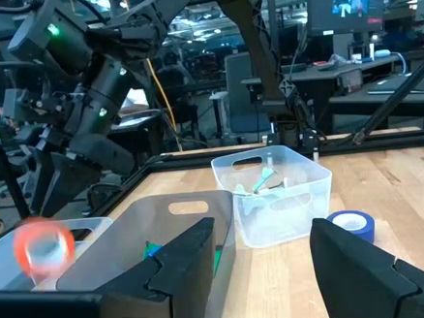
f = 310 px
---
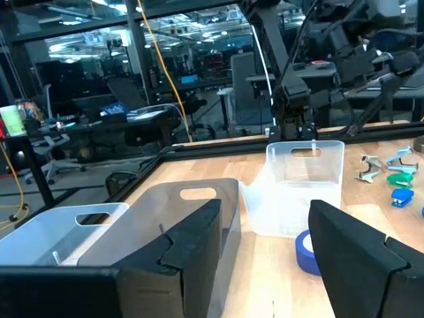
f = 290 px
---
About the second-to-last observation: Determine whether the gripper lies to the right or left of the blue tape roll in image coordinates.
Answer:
left
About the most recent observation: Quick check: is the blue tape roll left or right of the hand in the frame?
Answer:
right
